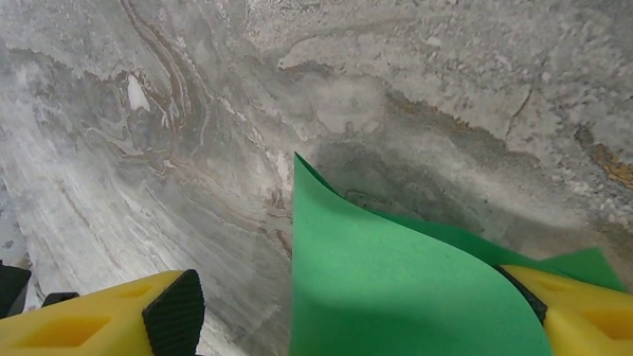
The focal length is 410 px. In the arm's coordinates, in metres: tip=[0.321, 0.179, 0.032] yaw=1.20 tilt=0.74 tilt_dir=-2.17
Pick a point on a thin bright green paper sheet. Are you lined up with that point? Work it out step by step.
Thin bright green paper sheet: at (400, 300)
Where the gripper would land, going straight down: (399, 247)
Error right in the image ≈ 0.000 m
Error up in the image ≈ -0.017 m
Image right, in the arm's axes = (cos(yaw), sin(yaw)) = (cos(1.20), sin(1.20)) = (0.362, 0.932)
Image up, in the arm's axes = (-sin(yaw), cos(yaw)) = (-0.932, 0.362)
Move = error right × image right + error up × image up = 0.000 × (0.362, 0.932) + (-0.017) × (-0.932, 0.362) = (0.016, -0.006) m
Goal = tip + move = (0.321, 0.179) + (0.016, -0.006) = (0.337, 0.173) m
Length of the move = √(0.016² + (-0.006)²) = 0.017 m
Lined up (within 0.02 m)? 0.017 < 0.02, so yes
